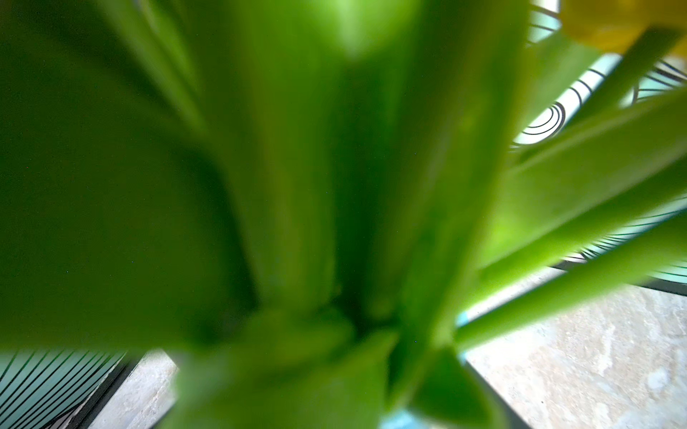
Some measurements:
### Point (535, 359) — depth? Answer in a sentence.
The distance between the camera and point (535, 359) comes out to 271 millimetres.

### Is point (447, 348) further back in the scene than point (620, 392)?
nope

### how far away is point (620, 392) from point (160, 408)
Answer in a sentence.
Taking depth into account, point (160, 408) and point (620, 392) are 468 millimetres apart.

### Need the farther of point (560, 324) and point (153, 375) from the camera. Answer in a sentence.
Seen from the camera, of point (560, 324) and point (153, 375) the further one is point (560, 324).

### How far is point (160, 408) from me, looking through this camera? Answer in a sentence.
The range from the camera to point (160, 408) is 230 millimetres.

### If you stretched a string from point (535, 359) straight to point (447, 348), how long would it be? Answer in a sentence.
The distance separating point (535, 359) and point (447, 348) is roughly 309 millimetres.

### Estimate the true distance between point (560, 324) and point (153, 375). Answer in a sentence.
Going straight from point (560, 324) to point (153, 375) covers 476 millimetres.

